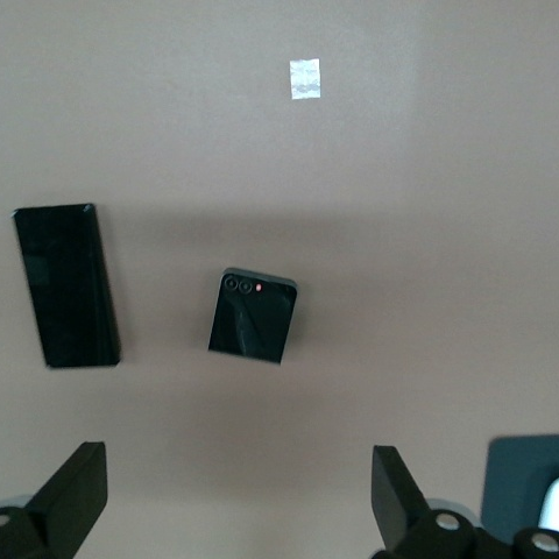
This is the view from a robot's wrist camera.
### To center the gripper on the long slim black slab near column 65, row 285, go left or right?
left

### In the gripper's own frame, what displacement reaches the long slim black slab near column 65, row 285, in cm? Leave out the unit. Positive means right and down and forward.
(-17.6, -3.9, 25.2)

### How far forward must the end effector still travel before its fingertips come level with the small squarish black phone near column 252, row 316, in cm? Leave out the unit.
26.0

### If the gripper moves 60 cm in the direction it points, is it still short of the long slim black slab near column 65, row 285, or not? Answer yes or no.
No

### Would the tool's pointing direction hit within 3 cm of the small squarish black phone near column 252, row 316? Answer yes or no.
Yes

